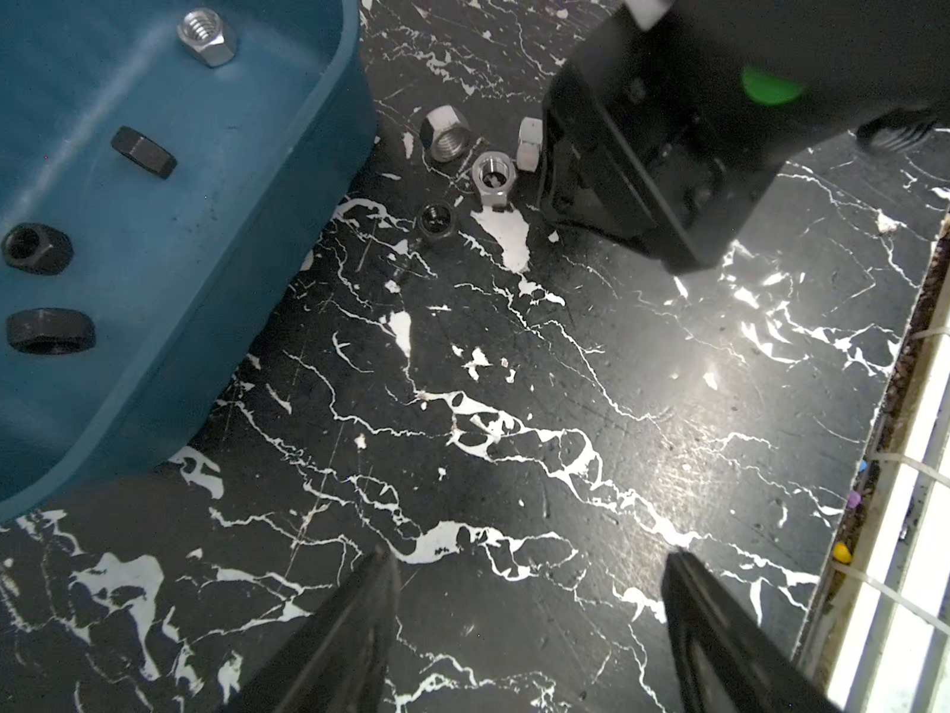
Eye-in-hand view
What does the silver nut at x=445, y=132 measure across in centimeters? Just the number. 2.6
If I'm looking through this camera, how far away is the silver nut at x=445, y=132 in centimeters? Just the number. 20.3
